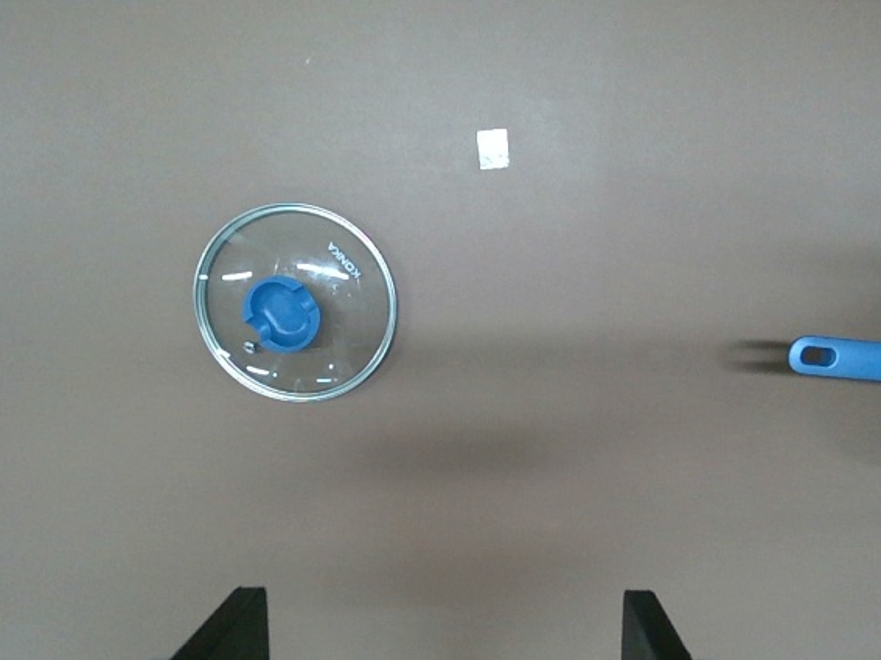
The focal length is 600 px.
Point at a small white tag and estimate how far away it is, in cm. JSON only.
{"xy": [494, 148], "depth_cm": 50.7}
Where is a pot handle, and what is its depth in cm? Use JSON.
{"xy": [872, 359], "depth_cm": 47.5}
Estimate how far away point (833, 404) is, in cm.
57.7
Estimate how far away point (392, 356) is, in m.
0.55
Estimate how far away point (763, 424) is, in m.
0.58
